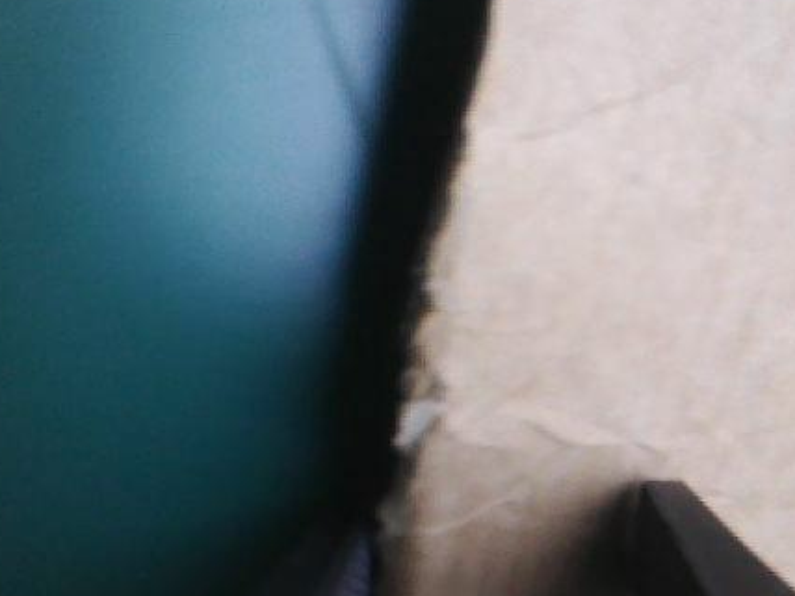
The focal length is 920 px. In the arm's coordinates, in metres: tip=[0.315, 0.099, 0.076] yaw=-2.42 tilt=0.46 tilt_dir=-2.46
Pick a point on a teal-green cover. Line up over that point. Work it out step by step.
Teal-green cover: pixel (117, 286)
Where the gripper would land: (512, 553)
Offset right in the picture ≈ -0.040 m
Offset up in the picture ≈ 0.044 m
Picture right, in the arm's axes = (cos(yaw), sin(yaw)) = (cos(-2.42), sin(-2.42)) = (-0.751, -0.661)
Picture up, in the arm's axes = (-sin(yaw), cos(yaw)) = (0.661, -0.751)
Move = offset right · picture right + offset up · picture up = -0.040 · (-0.751, -0.661) + 0.044 · (0.661, -0.751) = (0.059, -0.007) m
New position = tip + move = (0.315, 0.099) + (0.059, -0.007) = (0.374, 0.092) m
Distance to move = √(0.059² + (-0.007)²) = 0.059 m
Lined up before the move (within 0.02 m)? 0.059 ≥ 0.02, so no
